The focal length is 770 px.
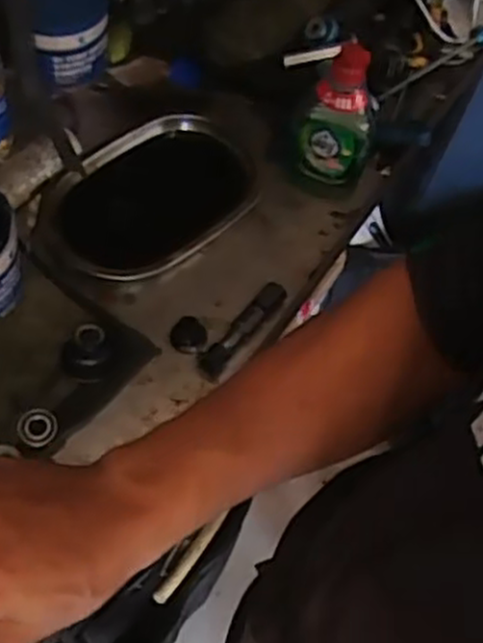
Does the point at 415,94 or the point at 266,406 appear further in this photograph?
the point at 415,94

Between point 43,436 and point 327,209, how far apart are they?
35.2 centimetres

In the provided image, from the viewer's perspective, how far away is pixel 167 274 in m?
0.705

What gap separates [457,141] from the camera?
121.1 centimetres

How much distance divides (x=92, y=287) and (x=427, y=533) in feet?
1.430

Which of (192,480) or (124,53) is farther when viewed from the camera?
(124,53)

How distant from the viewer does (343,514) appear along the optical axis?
0.461 m

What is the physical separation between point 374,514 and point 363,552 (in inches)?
0.76

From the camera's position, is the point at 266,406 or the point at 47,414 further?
the point at 47,414

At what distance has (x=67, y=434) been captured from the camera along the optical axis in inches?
24.27

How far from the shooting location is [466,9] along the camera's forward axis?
2.905ft

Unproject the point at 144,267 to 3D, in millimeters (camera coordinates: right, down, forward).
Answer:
(-89, -50, 703)

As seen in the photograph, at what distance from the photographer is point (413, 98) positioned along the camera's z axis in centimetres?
84.1

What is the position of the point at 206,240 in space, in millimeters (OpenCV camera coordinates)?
(-34, -77, 730)

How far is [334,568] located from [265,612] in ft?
0.441

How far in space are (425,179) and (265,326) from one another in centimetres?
73.1

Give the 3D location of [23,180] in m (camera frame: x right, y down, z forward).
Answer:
(-0.206, -0.133, 0.718)

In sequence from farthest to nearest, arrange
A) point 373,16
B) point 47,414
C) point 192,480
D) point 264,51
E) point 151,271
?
point 373,16 > point 264,51 > point 151,271 > point 47,414 > point 192,480

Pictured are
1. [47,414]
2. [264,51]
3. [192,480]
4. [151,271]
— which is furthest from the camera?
[264,51]

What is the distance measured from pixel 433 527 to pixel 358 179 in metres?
0.517

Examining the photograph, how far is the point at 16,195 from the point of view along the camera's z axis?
2.351ft

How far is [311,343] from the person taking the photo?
17.66 inches

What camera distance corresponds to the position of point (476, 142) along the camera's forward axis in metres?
1.227
